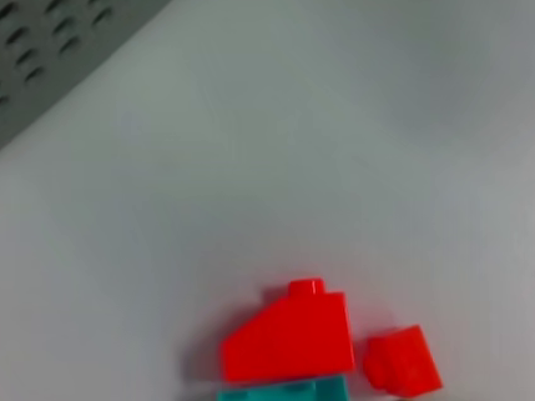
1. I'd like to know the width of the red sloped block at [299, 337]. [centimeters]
1.9 centimeters
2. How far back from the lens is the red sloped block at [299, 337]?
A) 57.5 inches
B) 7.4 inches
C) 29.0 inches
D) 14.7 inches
B
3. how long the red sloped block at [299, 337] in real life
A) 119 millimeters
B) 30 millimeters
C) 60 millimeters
B
